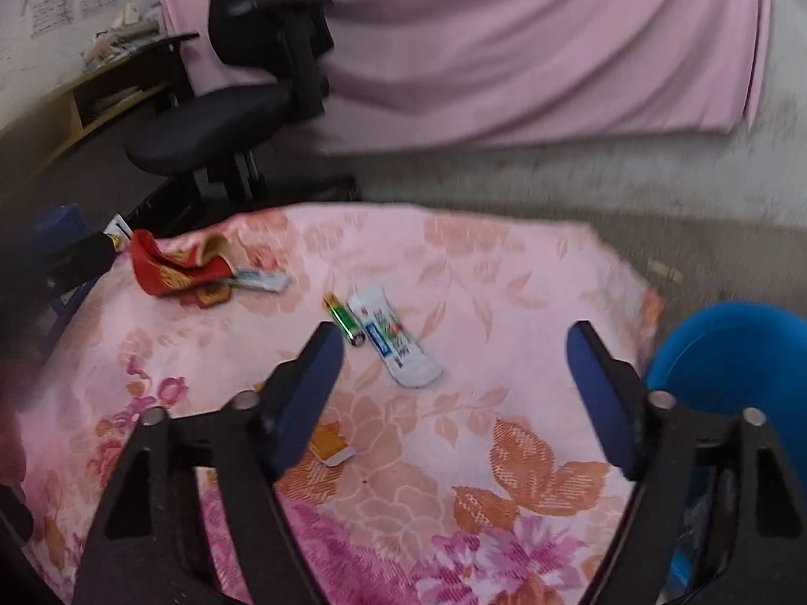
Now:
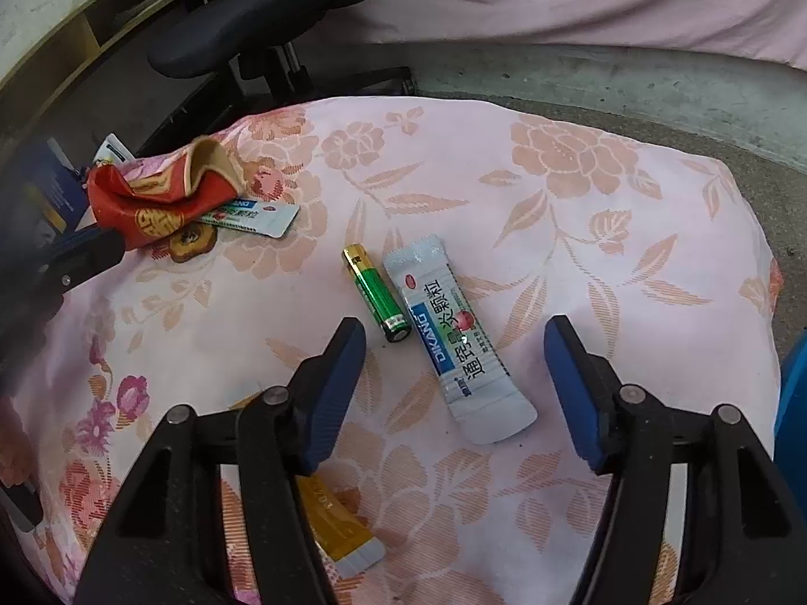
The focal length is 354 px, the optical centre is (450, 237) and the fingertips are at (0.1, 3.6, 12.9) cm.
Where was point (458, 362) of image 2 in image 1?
[394, 349]
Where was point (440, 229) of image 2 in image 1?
[380, 282]
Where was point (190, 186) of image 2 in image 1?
[201, 260]
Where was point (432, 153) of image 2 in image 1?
[374, 240]
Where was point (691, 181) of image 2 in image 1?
[547, 238]
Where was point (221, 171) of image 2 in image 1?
[221, 254]
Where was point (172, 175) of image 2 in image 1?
[190, 253]
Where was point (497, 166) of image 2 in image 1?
[415, 244]
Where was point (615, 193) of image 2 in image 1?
[491, 251]
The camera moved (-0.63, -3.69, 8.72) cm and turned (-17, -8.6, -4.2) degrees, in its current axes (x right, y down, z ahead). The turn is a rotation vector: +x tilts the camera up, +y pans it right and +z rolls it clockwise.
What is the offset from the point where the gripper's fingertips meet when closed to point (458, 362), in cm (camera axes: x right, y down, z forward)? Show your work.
In image 1: (394, 349)
Lens distortion: small
Without the rotation = (394, 349) rotated by (17, 8.6, 4.2) degrees = (445, 237)
Disparity in y = 237 - 362 = -125 px
Pixels from centre = 237 - 237 = 0 px
Depth = (focal length × move down - pixels from centre × move ahead) / disparity = (354 × (-3.69) - 0 × 8.72) / (-125) = (-1306.26 - 0) / (-125) = -1306.26 / (-125) = 10.5 cm
Right of the camera ≈ 0.3 cm
Down from the camera ≈ 3.9 cm
Offset = (right, down, depth) - fingertips = (0.3, 3.9, 10.5) - (0.1, 3.6, 12.9) = (0.2, 0.3, -2.4) cm
Is that point where the fingertips would close? yes
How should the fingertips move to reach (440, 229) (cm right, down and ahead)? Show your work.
In image 1: (380, 282)
Lens distortion: small
Without the rotation = (380, 282) rotated by (17, 8.6, 4.2) degrees = (435, 173)
Disparity in y = 173 - 229 = -56 px
Pixels from centre = 173 - 237 = -64 px
Depth = (focal length × move down - pixels from centre × move ahead) / disparity = (354 × (-3.69) - (-64) × 8.72) / (-56) = (-1306.26 - (-558.08)) / (-56) = -748.18 / (-56) = 13.4 cm
Right of the camera = (x - centre x) × depth / focal length = (440 - 450) × 13.4 / 354 = -0.4 cm
Down from the camera = (y - centre y) × depth / focal length = (229 - 237) × 13.4 / 354 = -0.3 cm
Offset = (right, down, depth) - fingertips = (-0.4, -0.3, 13.4) - (0.1, 3.6, 12.9) = (-0.5, -3.9, 0.5) cm
Is that point where the fingertips would close? no
